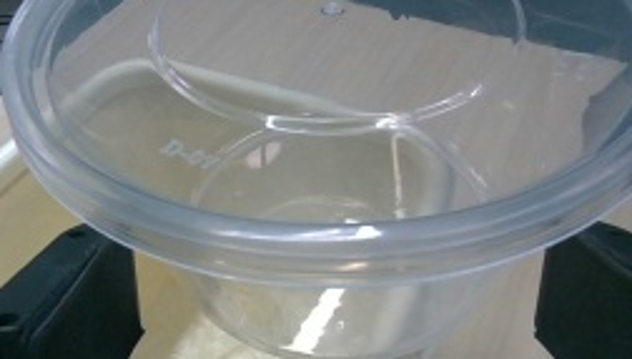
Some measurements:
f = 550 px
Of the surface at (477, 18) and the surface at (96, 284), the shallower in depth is the surface at (96, 284).
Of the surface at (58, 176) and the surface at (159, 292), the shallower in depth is the surface at (58, 176).
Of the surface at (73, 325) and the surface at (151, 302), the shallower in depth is the surface at (73, 325).
